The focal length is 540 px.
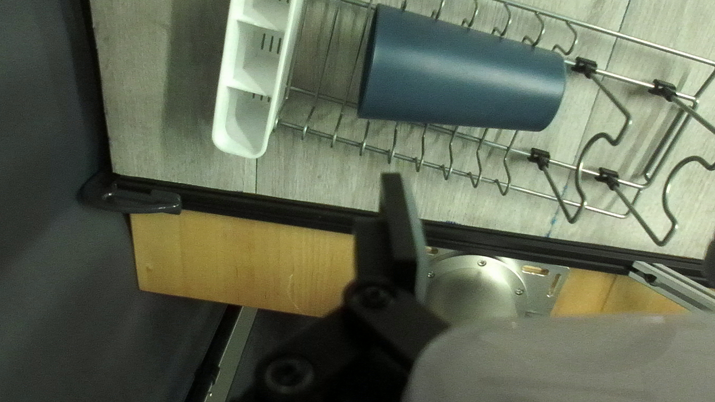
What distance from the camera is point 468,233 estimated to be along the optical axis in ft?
1.858

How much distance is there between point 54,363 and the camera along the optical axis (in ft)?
1.604

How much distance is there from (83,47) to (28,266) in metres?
0.211

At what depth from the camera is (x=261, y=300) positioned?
2.098ft

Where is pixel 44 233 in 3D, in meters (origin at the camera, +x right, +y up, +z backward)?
(-0.283, -0.030, -0.481)

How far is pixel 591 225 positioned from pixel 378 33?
0.311m

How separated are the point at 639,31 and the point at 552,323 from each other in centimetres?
45.5

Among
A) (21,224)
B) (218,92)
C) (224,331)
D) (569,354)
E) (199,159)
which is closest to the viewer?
(569,354)

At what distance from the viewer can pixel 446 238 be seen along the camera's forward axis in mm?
574

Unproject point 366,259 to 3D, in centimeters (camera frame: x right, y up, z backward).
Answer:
(0.2, -1.3, -12.2)

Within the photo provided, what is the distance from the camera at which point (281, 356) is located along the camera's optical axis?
0.319 ft

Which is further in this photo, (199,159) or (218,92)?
(199,159)

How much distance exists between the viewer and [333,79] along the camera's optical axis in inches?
19.48

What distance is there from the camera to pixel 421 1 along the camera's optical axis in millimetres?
456

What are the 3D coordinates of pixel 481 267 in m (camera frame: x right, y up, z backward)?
(0.127, -0.068, -0.555)

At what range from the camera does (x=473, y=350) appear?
0.253 ft

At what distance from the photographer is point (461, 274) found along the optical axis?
0.551 m

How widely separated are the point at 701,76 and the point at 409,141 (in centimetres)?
25.5

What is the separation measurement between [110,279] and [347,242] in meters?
0.262

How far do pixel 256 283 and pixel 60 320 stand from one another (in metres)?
0.206

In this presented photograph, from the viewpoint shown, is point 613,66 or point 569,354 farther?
point 613,66

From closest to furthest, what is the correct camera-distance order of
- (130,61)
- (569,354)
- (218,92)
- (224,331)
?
(569,354), (218,92), (130,61), (224,331)

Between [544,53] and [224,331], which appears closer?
[544,53]
